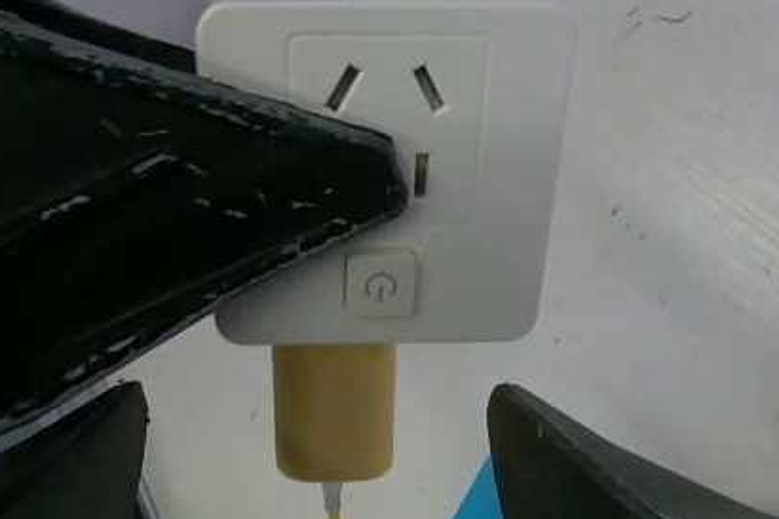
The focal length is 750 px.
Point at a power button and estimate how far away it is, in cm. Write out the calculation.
Location: (380, 286)
Endpoints: (344, 284), (415, 284)
Size in the image = 415 - 344 = 71 px
True size ≈ 1.2 cm
Depth = focal length * true size / size in the image = 750 * 1.2 / 71 = 12.7 cm
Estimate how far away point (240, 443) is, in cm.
48.0
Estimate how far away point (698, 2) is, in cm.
32.5
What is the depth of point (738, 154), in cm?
30.2
